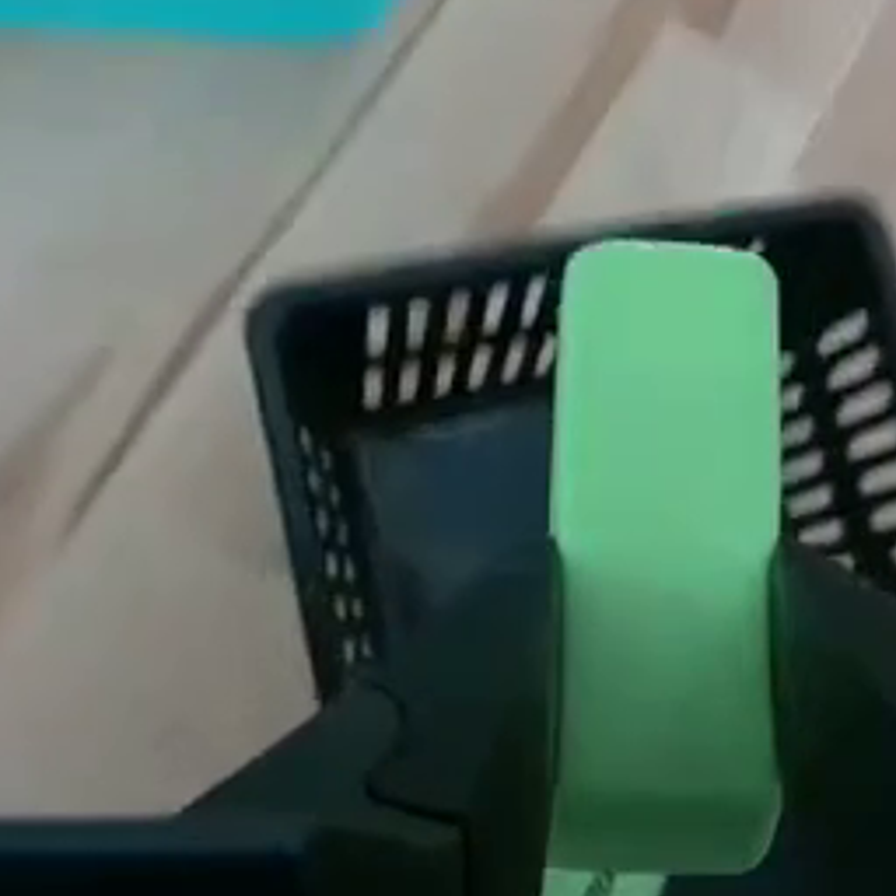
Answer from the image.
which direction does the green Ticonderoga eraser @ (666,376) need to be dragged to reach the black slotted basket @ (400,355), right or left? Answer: left
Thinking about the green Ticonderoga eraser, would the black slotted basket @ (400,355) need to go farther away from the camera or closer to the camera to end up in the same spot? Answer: closer
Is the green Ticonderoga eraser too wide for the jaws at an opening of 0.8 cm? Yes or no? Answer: Yes.
